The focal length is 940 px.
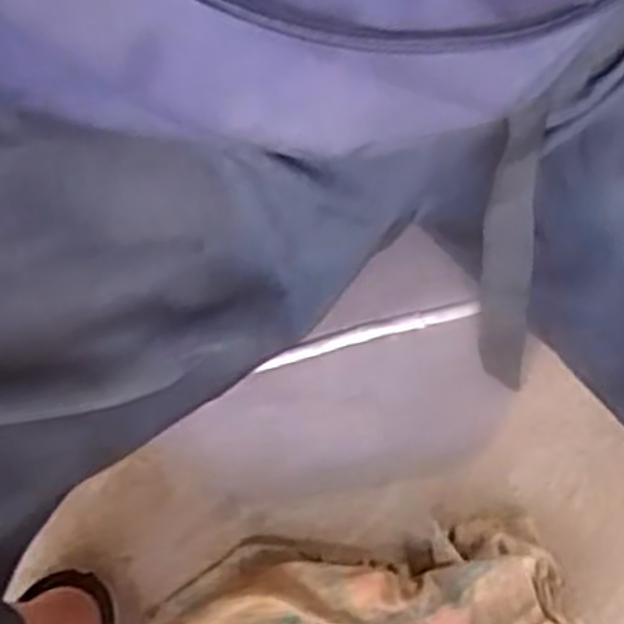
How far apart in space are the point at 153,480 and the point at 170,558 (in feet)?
0.239

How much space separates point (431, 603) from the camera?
689mm

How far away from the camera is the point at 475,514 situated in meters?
0.764

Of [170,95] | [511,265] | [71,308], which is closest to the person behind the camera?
[170,95]

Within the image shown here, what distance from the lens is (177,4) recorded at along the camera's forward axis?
11.75 inches

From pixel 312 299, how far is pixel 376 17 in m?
0.174

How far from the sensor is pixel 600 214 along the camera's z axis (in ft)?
1.381

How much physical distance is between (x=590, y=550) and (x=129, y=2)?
61.1 cm

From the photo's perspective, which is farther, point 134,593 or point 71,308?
point 134,593

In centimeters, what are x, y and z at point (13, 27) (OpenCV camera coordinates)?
(-8.6, -8.2, 29.3)

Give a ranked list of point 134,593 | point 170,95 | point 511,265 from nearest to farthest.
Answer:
point 170,95 → point 511,265 → point 134,593

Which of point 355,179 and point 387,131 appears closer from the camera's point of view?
point 387,131

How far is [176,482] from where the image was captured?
0.811 meters

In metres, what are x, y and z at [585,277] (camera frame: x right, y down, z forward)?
(0.130, -0.017, 0.436)

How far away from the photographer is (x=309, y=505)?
78.4cm

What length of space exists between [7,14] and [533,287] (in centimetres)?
26.4

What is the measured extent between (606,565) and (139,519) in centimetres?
38.9

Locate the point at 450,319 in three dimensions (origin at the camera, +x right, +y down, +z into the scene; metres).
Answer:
(0.075, 0.004, 0.498)

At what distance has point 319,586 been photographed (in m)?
0.722

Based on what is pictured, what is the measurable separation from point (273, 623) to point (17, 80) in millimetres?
520

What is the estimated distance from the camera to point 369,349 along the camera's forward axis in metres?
0.507

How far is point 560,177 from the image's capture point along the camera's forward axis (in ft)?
1.403
